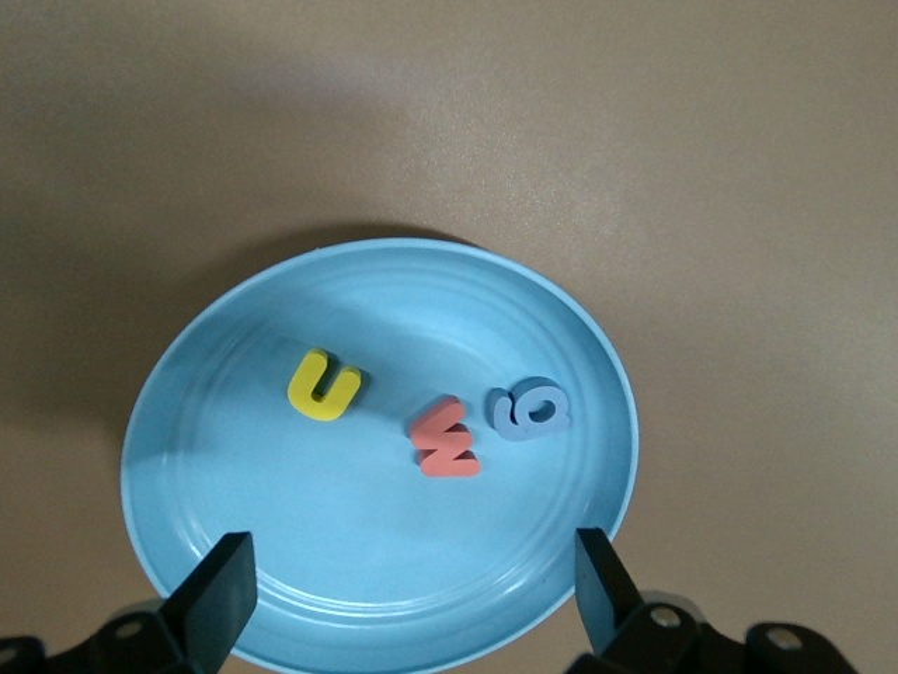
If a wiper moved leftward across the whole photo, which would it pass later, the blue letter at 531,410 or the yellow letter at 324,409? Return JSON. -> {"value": "the yellow letter"}
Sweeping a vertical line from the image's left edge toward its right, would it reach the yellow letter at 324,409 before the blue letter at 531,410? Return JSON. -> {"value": "yes"}
